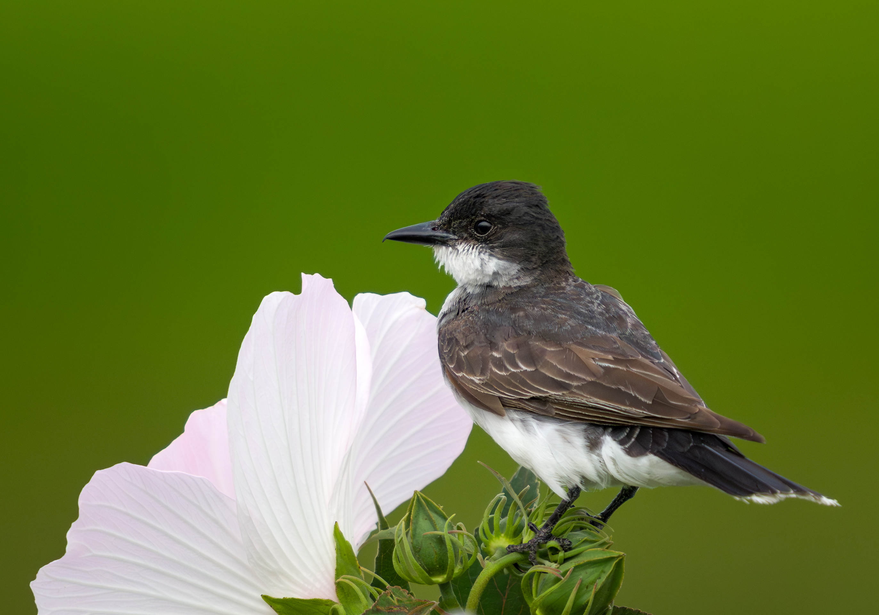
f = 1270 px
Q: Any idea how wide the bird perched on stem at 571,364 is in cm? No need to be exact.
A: roughly 8 centimeters
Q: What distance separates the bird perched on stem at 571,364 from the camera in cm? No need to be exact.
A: roughly 54 centimeters
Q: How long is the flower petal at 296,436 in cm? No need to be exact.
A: roughly 9 centimeters
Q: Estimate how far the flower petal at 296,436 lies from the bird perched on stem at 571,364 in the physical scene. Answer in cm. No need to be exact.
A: roughly 19 centimeters
